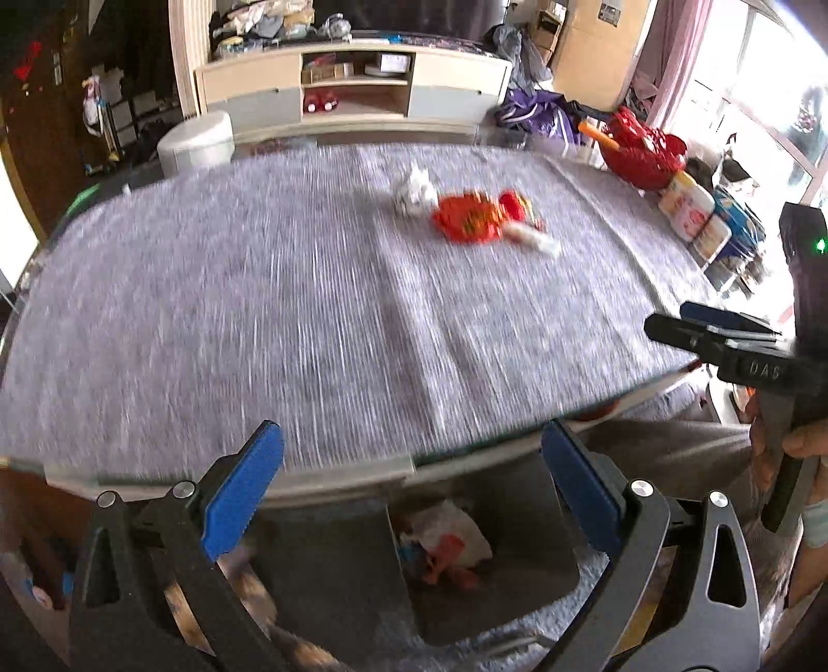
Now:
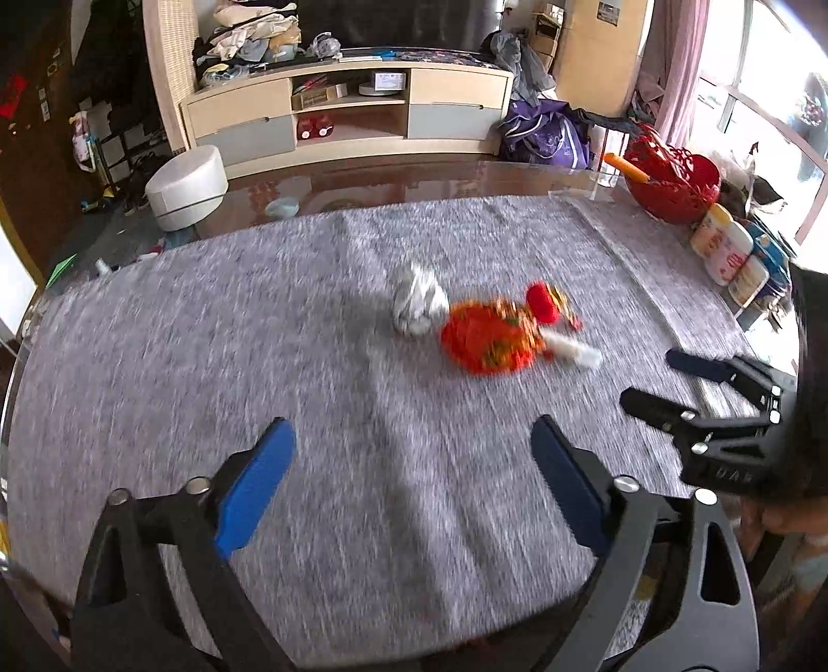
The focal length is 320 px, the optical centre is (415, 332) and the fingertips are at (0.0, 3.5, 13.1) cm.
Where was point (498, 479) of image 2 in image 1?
[475, 309]
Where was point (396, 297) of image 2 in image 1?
[398, 189]
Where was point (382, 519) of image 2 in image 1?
[378, 325]
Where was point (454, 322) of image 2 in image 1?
[441, 209]
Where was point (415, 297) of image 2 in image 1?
[413, 185]
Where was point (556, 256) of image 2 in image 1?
[527, 187]
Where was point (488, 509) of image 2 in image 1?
[467, 328]
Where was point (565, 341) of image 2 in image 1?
[529, 232]
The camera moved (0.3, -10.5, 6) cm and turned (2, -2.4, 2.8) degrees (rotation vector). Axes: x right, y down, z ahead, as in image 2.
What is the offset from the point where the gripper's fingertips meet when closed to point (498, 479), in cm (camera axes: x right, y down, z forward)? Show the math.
Match in image 1: (475, 309)
Lens distortion: too large to triangulate
Depth ≈ 18.1 cm
Right of the camera ≈ 5.2 cm
Down from the camera ≈ 9.2 cm
From the fingertips = (right, down, depth) − fingertips = (5.2, 9.2, 18.1) − (0.0, 3.5, 13.1) = (5.2, 5.7, 5.0) cm
Would closing now pinch that exact spot? no
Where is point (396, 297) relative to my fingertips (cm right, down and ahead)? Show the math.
Match in image 1: (398, 189)
Lens distortion: too large to triangulate
Depth ≈ 23.4 cm
Right of the camera = (x − centre x) × depth / focal length = (396 − 415) × 23.4 / 320 = -1.4 cm
Down from the camera = (y − centre y) × depth / focal length = (297 − 332) × 23.4 / 320 = -2.6 cm
From the fingertips = (right, down, depth) − fingertips = (-1.4, -2.6, 23.4) − (0.0, 3.5, 13.1) = (-1.4, -6.1, 10.3) cm
Would closing now pinch that exact spot? no
